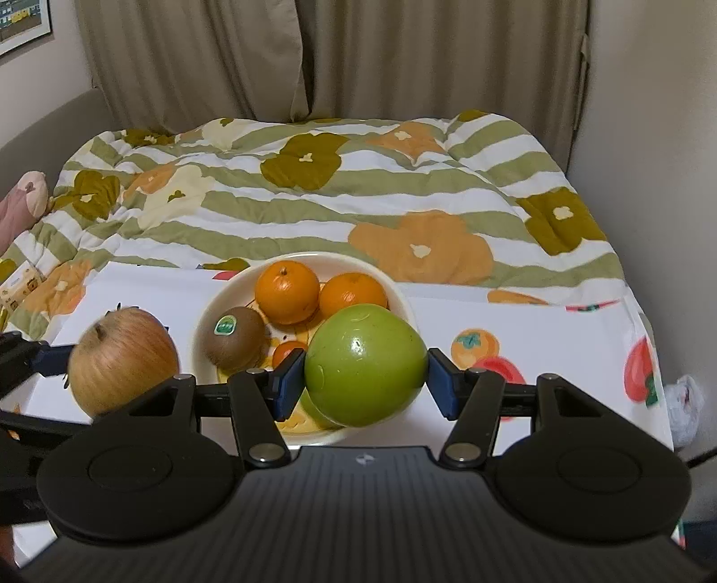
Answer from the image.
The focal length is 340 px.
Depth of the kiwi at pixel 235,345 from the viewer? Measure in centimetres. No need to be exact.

~26 cm

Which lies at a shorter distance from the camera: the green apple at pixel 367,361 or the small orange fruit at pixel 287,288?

The green apple

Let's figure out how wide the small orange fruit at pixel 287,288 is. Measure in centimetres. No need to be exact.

~6 cm

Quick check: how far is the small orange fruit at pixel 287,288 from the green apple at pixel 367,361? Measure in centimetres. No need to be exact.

~18 cm

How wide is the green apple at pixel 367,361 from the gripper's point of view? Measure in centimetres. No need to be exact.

~5 cm

